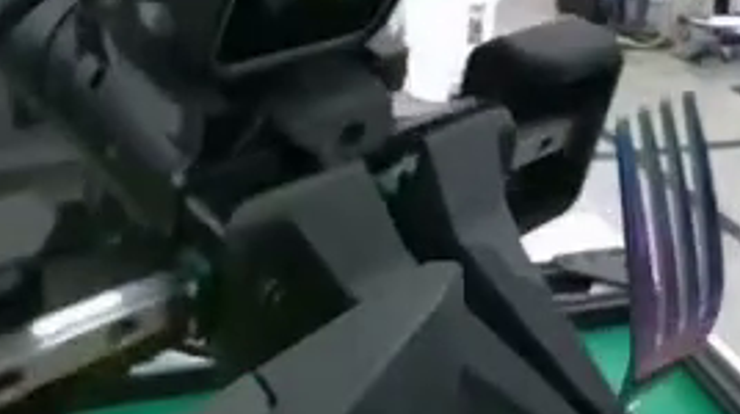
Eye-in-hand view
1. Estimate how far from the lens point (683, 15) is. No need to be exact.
170 inches.
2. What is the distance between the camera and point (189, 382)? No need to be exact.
23 inches.
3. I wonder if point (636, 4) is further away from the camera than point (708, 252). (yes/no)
Yes.
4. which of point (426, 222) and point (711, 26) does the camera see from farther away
Point (711, 26).
